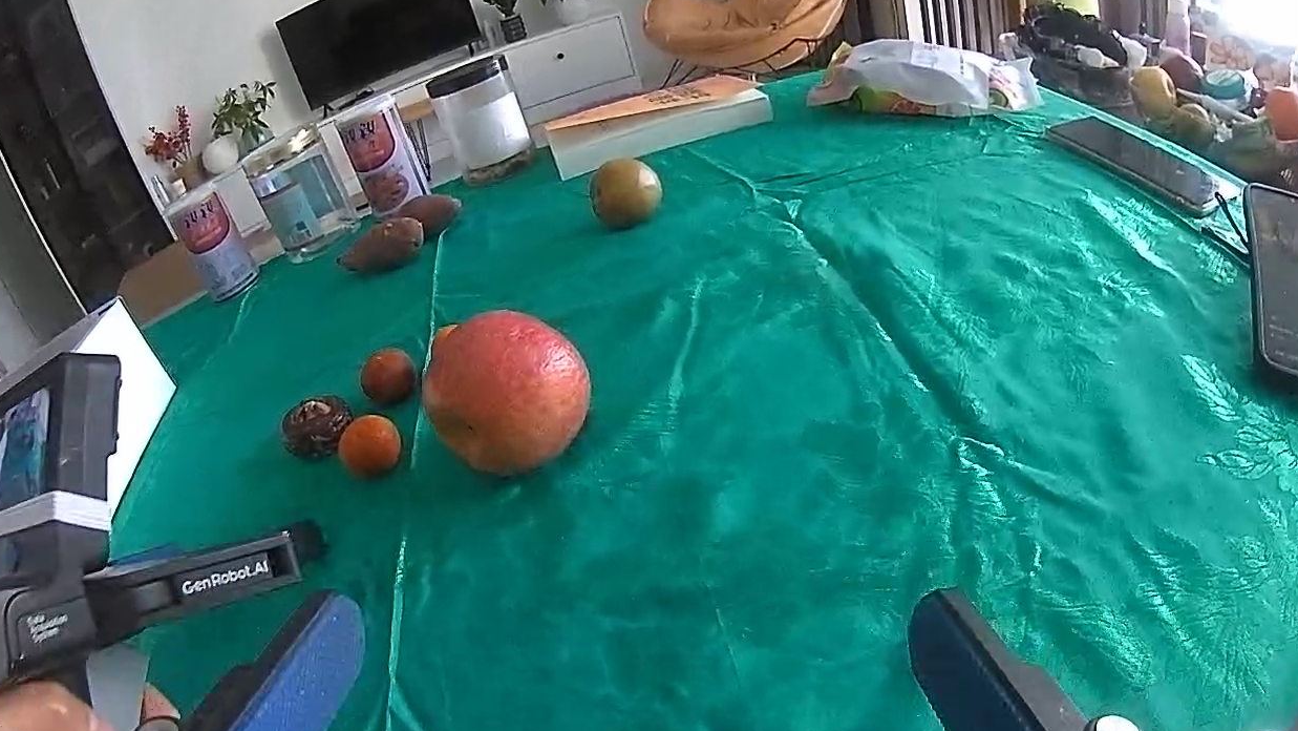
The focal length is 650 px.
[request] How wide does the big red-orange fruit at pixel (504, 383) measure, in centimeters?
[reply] ~7 centimeters
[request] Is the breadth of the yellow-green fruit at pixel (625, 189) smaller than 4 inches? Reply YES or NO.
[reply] YES
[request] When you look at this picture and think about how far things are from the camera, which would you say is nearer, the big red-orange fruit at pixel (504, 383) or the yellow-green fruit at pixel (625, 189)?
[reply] the big red-orange fruit
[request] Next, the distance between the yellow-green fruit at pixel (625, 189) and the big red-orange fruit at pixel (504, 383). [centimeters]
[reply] ~22 centimeters
